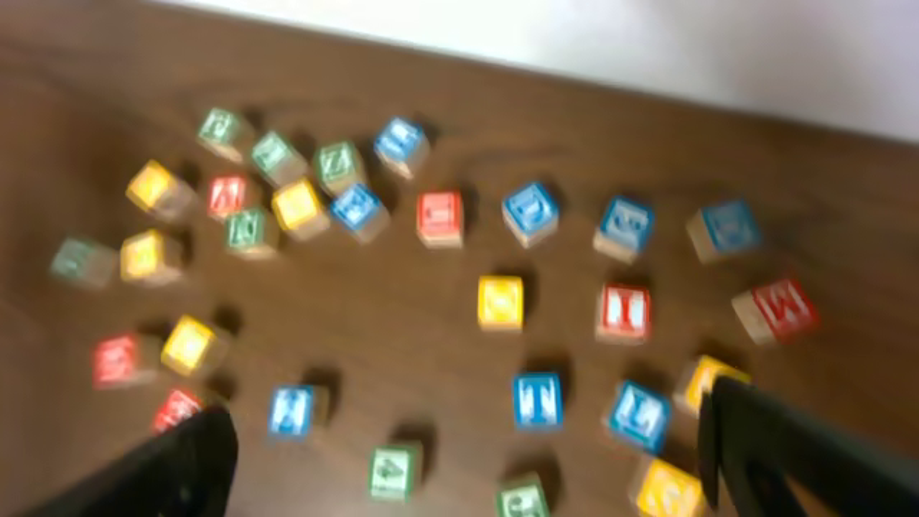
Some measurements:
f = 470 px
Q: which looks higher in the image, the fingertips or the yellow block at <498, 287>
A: the yellow block at <498, 287>
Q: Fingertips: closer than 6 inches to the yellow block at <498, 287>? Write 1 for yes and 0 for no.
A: 0
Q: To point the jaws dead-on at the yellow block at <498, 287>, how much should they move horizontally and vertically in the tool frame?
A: right: 1.1 inches, down: 3.2 inches
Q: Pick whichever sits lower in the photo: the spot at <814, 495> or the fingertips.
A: the spot at <814, 495>
